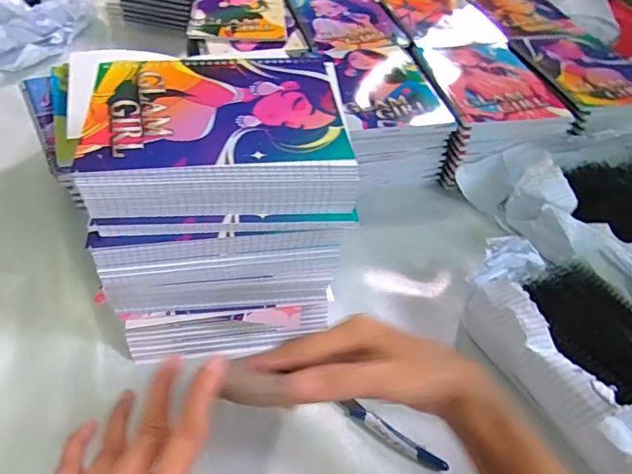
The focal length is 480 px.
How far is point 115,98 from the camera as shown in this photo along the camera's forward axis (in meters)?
0.384

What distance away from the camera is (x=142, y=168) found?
0.327 meters

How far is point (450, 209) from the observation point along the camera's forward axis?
26.17 inches

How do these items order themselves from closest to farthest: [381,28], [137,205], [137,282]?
[137,205] → [137,282] → [381,28]

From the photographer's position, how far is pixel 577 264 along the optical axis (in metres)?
0.575

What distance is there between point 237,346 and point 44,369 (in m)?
0.181

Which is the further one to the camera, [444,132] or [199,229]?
[444,132]

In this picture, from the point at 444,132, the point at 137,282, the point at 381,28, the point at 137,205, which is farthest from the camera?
the point at 381,28

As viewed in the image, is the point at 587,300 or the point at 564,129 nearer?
the point at 587,300

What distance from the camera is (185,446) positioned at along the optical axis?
0.785 ft

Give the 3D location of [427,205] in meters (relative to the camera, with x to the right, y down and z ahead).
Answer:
(0.149, -0.042, 0.661)

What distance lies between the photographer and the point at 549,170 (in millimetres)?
589

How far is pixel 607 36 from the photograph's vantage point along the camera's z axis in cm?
97.5

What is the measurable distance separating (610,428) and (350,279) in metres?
0.282

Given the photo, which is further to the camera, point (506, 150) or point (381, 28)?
point (381, 28)

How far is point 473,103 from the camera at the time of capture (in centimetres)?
63.8

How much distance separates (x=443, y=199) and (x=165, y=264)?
16.68 inches

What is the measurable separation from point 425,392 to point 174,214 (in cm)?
21.3

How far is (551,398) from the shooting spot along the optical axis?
16.15 inches

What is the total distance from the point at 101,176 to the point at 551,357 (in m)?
0.380

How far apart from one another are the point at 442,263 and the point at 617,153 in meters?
0.332

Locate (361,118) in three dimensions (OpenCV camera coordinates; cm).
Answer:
(5.7, -14.8, 60.3)

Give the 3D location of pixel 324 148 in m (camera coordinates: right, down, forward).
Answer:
(0.006, -0.065, 0.355)
